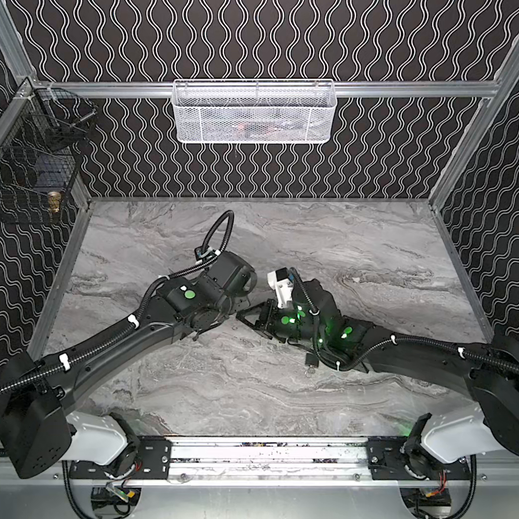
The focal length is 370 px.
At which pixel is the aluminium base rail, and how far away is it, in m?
(274, 460), 0.770 m
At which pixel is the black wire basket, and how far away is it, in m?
(28, 177), 0.948 m
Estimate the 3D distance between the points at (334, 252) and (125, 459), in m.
0.75
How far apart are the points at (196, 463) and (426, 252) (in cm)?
83.7
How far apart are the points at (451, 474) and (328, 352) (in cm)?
40.0
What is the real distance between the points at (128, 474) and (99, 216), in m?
0.74
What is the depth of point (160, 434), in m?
0.79
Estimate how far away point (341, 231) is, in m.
1.14
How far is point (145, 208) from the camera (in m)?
1.21
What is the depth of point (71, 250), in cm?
115.3
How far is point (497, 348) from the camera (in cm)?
46.8
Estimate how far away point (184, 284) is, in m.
0.57
